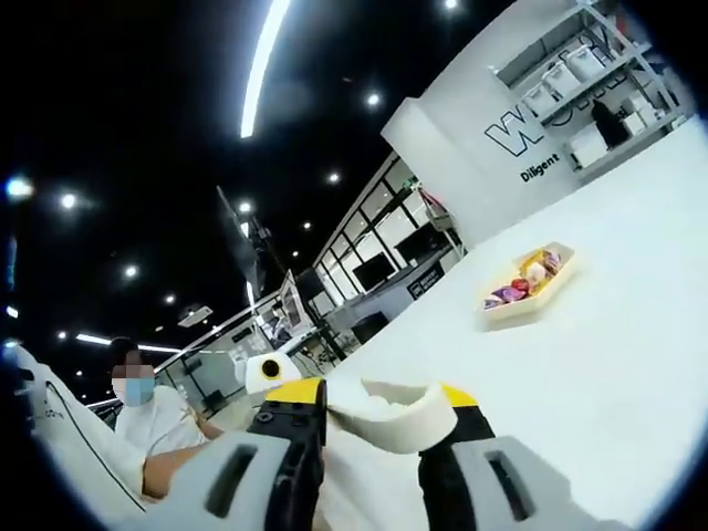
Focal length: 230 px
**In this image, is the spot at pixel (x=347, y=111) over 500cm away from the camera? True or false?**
False.

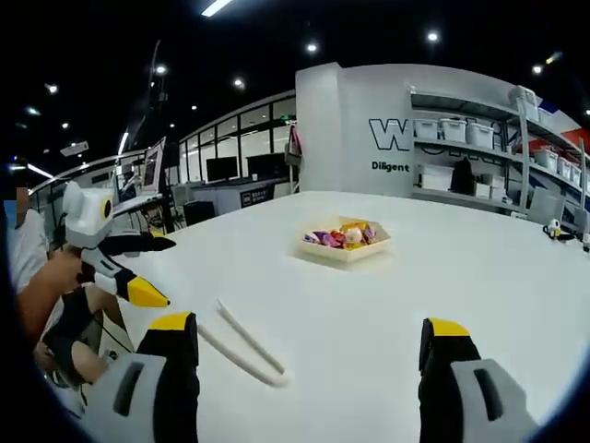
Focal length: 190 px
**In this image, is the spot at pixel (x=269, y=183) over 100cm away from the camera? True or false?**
True.

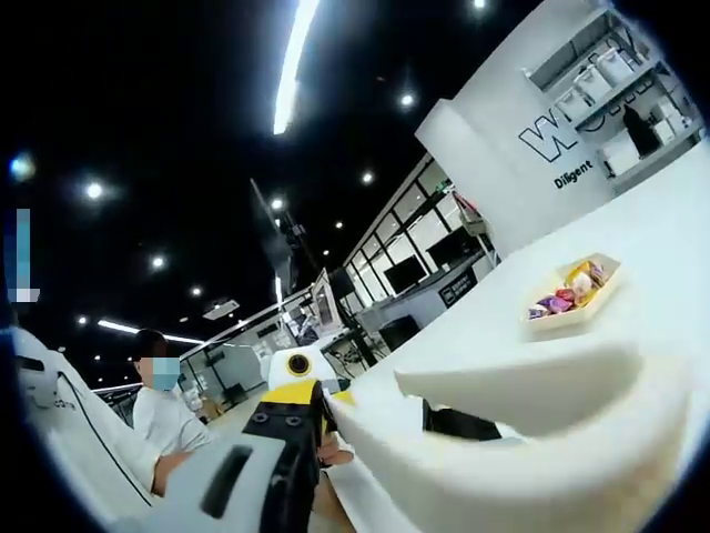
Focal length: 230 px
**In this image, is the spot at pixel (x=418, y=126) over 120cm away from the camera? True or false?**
True.

